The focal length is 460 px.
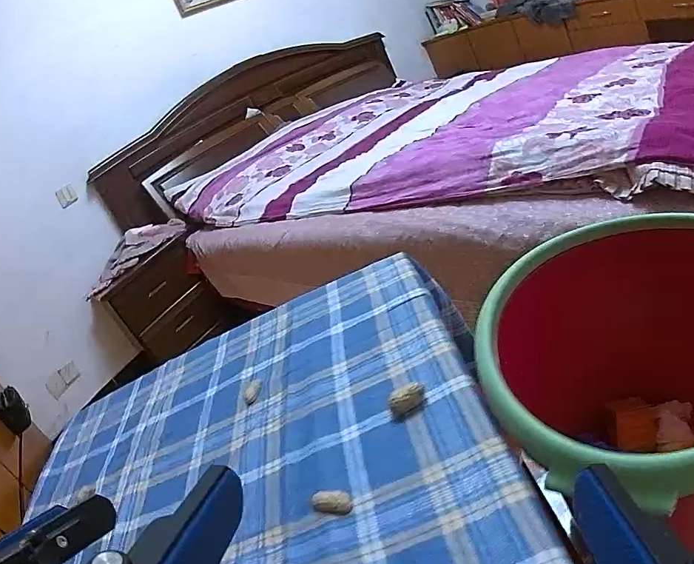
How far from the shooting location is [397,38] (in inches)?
121.06

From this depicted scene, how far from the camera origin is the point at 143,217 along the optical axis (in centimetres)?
203.7

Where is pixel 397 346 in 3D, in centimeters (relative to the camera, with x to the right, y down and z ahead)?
(4.3, 5.5, 38.4)

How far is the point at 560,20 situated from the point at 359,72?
1.358 m

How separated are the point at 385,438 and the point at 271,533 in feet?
0.336

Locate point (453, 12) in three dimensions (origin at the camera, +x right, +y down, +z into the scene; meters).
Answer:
(0.754, -2.172, 3.080)

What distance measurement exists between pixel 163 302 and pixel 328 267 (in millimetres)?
960

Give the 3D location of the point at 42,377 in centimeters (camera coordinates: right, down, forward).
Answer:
(-144.1, 37.6, 174.5)

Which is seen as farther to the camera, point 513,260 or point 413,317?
point 513,260

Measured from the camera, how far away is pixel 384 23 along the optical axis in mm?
2992

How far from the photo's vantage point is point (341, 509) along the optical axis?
0.837 ft

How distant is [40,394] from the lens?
173.0cm

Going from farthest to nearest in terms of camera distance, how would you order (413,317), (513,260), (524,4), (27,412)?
1. (524,4)
2. (27,412)
3. (513,260)
4. (413,317)

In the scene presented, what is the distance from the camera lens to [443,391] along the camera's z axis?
1.020ft

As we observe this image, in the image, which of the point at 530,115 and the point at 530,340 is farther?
the point at 530,115

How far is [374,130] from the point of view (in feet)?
6.034

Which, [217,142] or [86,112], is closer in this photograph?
[86,112]

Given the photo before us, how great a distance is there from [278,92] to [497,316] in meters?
2.465

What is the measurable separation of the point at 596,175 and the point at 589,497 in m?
0.676

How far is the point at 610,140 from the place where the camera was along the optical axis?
0.615 metres

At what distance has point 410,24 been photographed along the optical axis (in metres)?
3.149

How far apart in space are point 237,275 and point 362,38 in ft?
6.662

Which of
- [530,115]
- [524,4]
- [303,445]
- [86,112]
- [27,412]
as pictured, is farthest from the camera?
[524,4]
